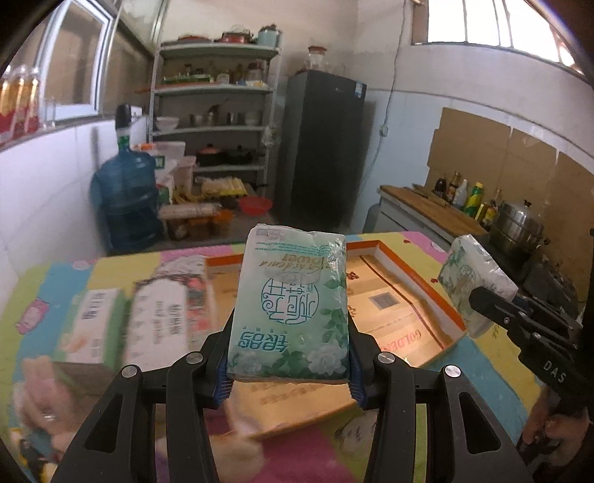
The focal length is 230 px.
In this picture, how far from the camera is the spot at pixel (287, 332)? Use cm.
roughly 8.7 cm
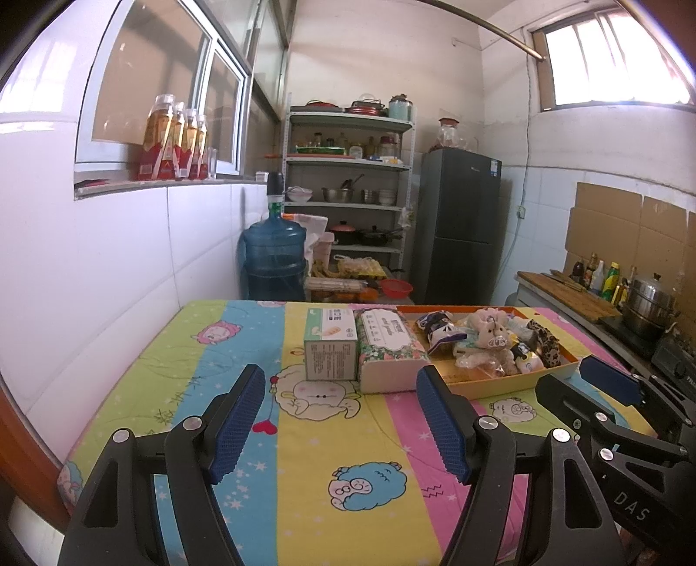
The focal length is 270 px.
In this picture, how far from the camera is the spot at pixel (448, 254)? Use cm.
roughly 201.8 cm
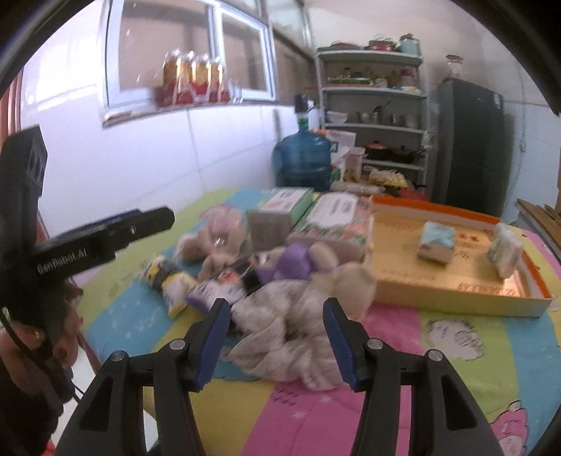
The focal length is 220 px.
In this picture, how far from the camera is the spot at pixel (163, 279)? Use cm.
roughly 23.7 cm
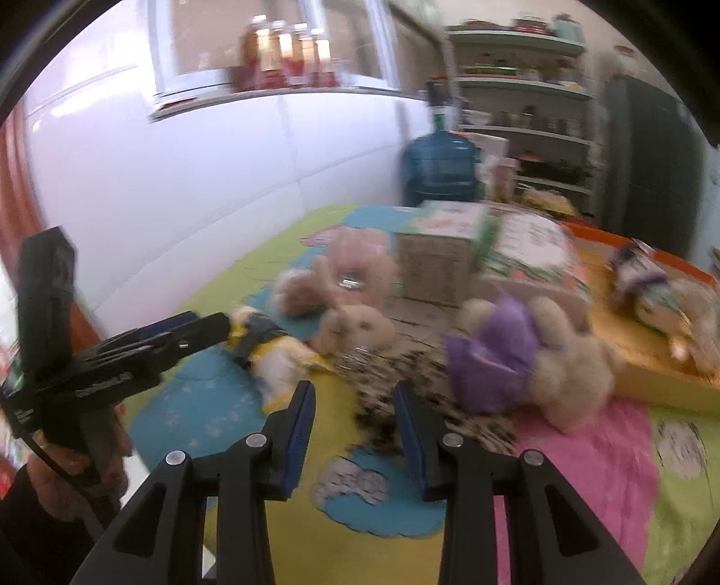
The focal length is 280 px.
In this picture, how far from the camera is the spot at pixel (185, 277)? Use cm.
roughly 34.8 cm
